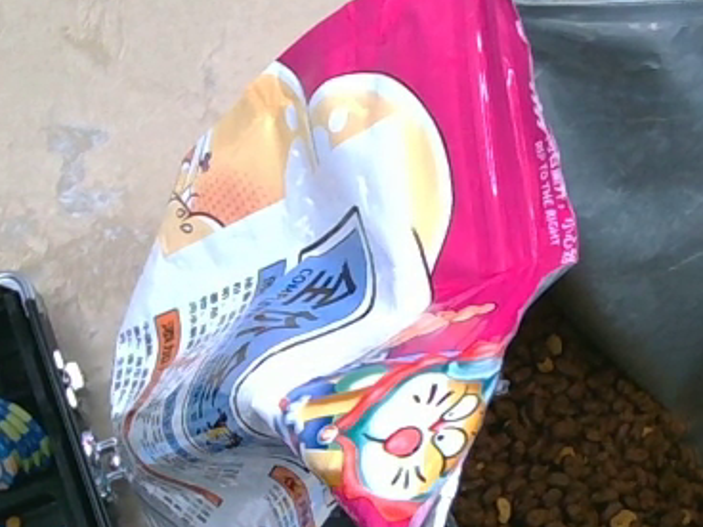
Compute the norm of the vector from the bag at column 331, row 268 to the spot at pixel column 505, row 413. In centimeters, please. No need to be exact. 21 cm
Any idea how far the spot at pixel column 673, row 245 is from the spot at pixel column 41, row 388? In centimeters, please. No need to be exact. 27 cm
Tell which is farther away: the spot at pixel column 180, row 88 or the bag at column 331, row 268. the spot at pixel column 180, row 88
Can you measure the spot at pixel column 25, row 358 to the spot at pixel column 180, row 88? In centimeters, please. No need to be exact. 19 cm
